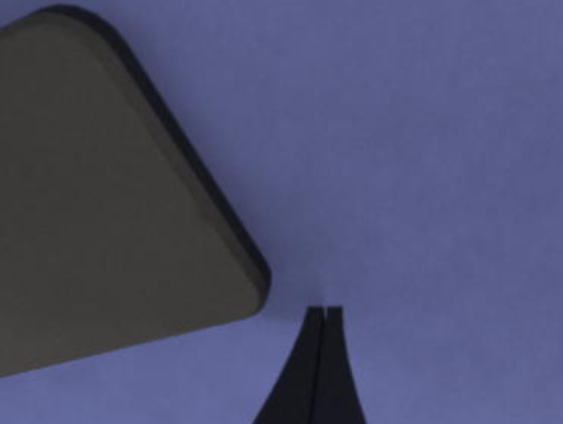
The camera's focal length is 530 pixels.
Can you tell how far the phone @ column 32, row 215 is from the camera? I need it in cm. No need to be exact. 11 centimetres
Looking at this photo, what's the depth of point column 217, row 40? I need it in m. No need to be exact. 0.09 metres
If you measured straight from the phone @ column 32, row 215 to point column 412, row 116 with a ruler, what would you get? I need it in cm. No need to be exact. 8 centimetres
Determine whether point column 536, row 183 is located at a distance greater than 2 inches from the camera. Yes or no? yes
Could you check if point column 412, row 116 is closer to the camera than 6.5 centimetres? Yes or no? no
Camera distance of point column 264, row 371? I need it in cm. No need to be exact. 15 centimetres
